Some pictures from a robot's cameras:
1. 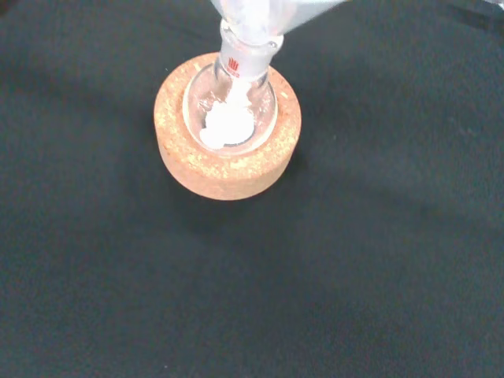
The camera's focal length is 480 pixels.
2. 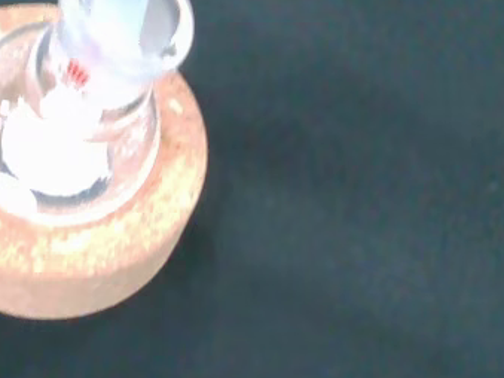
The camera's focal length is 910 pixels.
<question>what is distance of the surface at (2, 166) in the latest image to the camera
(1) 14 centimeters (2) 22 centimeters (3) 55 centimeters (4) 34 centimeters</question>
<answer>2</answer>
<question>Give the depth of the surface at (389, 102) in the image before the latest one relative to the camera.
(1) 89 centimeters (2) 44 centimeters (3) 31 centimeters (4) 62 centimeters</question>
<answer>3</answer>
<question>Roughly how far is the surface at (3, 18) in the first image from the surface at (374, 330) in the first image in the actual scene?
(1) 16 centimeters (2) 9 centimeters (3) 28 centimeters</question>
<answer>3</answer>
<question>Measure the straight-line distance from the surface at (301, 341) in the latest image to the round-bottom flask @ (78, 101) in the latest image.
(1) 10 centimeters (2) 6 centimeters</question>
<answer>1</answer>
